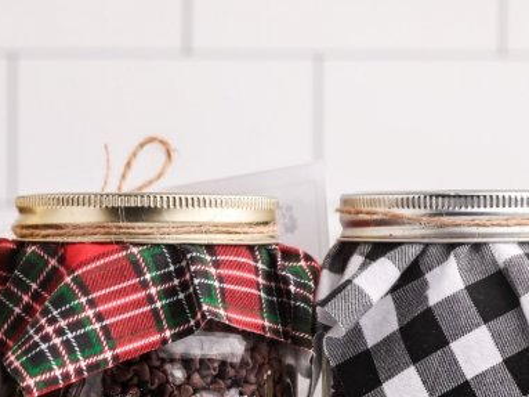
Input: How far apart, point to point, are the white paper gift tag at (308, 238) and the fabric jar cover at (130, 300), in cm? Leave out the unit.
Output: 16.2
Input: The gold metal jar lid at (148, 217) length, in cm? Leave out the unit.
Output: 8.5
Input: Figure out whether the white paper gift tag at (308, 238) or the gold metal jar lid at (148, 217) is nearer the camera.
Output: gold metal jar lid
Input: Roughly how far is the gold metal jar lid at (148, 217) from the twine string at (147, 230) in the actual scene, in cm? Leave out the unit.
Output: 0.4
